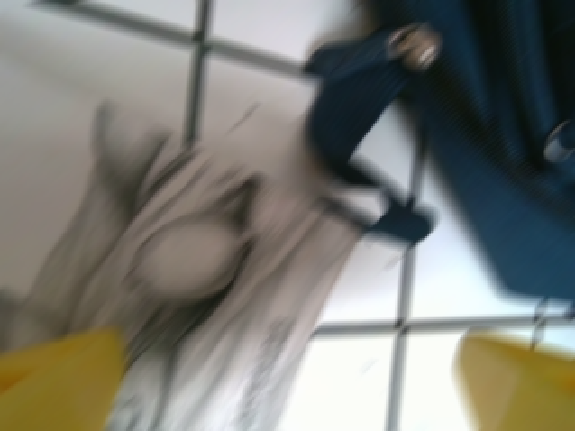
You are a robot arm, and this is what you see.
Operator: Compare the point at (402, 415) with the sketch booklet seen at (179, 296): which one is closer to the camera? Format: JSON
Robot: {"value": "sketch booklet seen at (179, 296)"}
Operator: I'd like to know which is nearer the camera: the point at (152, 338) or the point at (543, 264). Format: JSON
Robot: {"value": "point at (152, 338)"}
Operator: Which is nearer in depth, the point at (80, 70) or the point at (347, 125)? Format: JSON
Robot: {"value": "point at (80, 70)"}
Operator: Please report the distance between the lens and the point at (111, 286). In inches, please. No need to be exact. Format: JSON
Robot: {"value_in": 4}
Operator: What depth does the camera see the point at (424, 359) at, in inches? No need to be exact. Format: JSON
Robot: {"value_in": 6}
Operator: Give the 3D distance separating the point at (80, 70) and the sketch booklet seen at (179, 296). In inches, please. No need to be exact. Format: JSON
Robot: {"value_in": 3}
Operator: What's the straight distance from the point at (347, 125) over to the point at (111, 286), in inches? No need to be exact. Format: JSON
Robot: {"value_in": 4}
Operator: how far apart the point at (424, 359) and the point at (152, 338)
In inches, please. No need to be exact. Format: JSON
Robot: {"value_in": 5}
